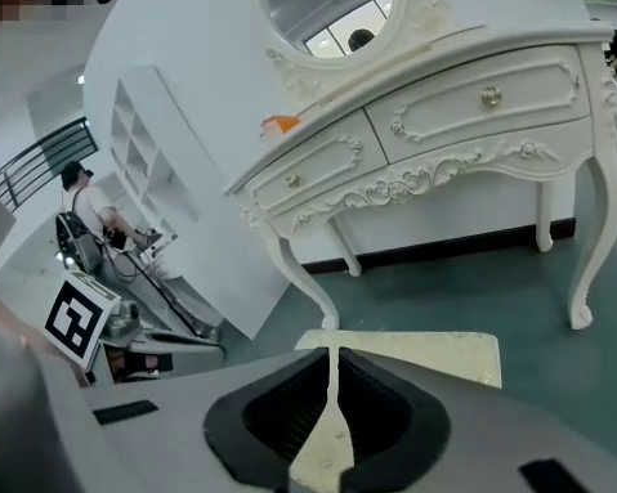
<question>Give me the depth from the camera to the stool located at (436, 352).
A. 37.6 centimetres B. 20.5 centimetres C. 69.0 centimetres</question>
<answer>B.</answer>
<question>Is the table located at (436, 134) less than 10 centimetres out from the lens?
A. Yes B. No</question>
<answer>B.</answer>
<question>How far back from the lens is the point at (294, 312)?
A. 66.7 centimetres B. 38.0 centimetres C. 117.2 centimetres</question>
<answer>C.</answer>
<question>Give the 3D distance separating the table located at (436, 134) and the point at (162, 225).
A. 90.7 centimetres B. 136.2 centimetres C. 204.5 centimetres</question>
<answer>C.</answer>
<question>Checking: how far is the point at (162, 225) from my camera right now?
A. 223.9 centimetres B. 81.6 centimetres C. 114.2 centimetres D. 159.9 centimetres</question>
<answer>D.</answer>
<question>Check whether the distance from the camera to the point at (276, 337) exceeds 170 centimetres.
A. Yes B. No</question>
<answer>B.</answer>
